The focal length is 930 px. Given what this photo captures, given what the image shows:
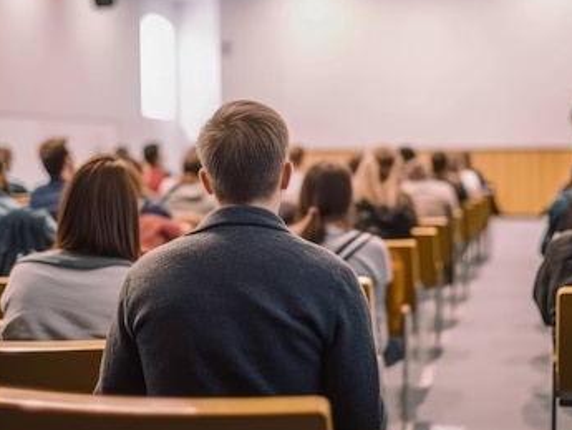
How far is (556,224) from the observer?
5.65 m

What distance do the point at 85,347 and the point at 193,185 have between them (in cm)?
411

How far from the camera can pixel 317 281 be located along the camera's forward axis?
158 centimetres

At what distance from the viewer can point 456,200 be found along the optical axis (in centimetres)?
805

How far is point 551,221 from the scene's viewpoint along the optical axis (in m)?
5.77

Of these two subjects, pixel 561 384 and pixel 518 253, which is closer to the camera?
pixel 561 384

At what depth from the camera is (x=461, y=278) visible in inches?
344

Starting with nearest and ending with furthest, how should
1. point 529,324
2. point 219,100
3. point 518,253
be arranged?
point 529,324 → point 518,253 → point 219,100

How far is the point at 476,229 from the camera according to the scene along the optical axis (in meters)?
9.37

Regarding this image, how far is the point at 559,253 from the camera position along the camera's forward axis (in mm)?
3339

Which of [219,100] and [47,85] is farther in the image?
[219,100]

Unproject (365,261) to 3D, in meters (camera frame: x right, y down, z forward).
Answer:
(0.30, 0.18, 3.53)

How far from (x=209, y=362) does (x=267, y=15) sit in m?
14.0

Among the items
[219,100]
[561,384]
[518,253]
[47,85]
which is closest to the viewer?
[561,384]

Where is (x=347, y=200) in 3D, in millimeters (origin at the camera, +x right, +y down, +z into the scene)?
(243, -59, 3673)

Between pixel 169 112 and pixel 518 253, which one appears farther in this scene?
pixel 169 112

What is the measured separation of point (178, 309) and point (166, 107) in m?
16.5

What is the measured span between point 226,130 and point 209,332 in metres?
0.37

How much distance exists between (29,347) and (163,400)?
2.34ft

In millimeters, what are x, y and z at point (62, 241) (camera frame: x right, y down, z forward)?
(-636, 75, 2640)

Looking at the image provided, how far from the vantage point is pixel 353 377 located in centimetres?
161

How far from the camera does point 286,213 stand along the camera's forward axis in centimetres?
510

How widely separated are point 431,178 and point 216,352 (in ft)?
22.5
